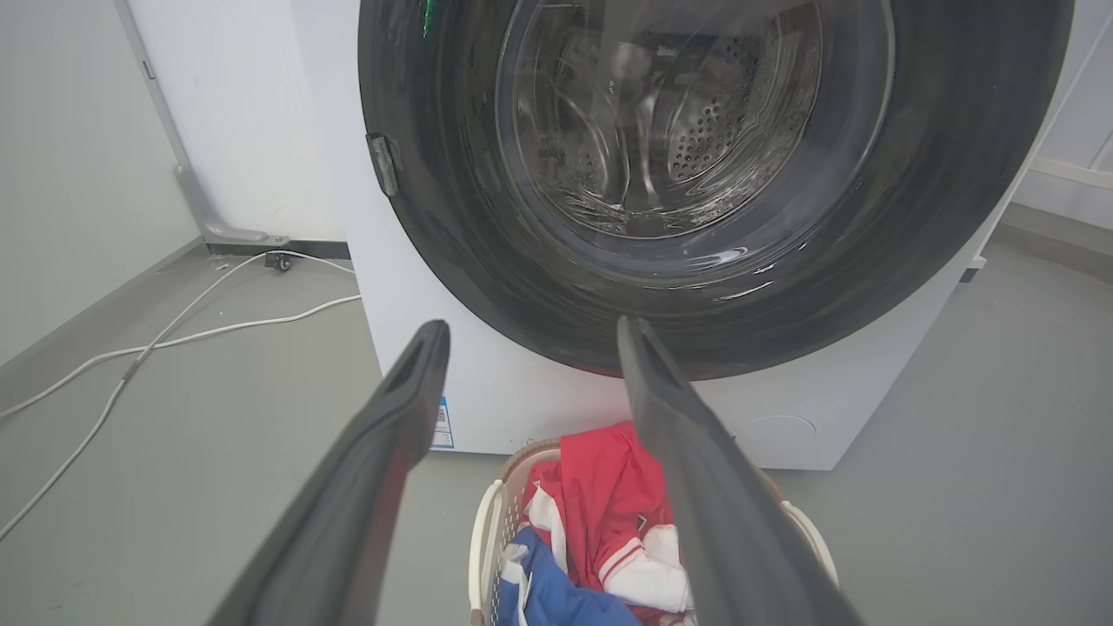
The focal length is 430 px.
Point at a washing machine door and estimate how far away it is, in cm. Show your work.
Pixel: (435, 225)
Endpoints: (383, 190), (1006, 190)
Span in pixels = 1006 − 383 = 623 px
Actual span ≈ 48.7 cm
Distance = focal length × actual span / span in pixels = 430 × 48.7 / 623 = 33.6 cm
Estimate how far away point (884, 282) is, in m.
0.358
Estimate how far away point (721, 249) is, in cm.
43.0
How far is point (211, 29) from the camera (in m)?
0.834
